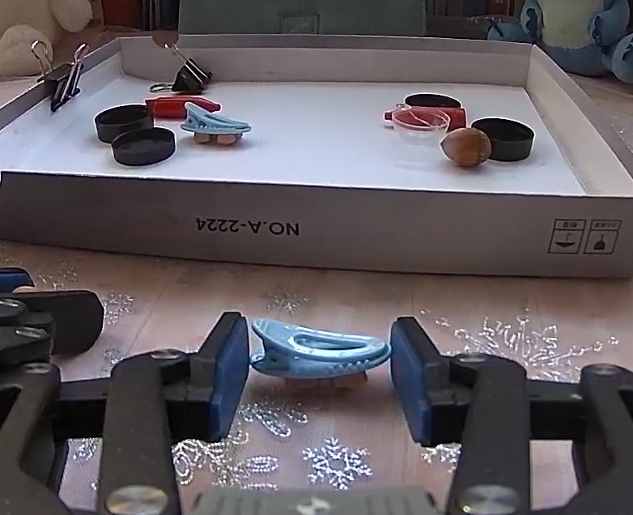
Can you tell me whether the point at column 142, row 151 or the point at column 378, row 104 is closer to the camera? Tell me briefly. -> Going with the point at column 142, row 151.
Can you tell me whether the point at column 426, row 410 or the point at column 549, row 163 is closer to the camera? Tell me briefly. -> Going with the point at column 426, row 410.
Can you tell me whether the point at column 7, row 434 or the point at column 397, row 240 is closer to the camera? Tell me briefly. -> Going with the point at column 7, row 434.
Tell me the distance from the camera to the point at column 173, row 257. Answer in a sentence. -> That's 8.9 inches.
Say how far the point at column 549, row 163 is from the point at column 378, row 104. Tell me briefly. -> roughly 4.6 inches
Distance, the point at column 142, row 151 to the point at column 426, row 410? Answer in a sentence. -> That's roughly 9.2 inches.
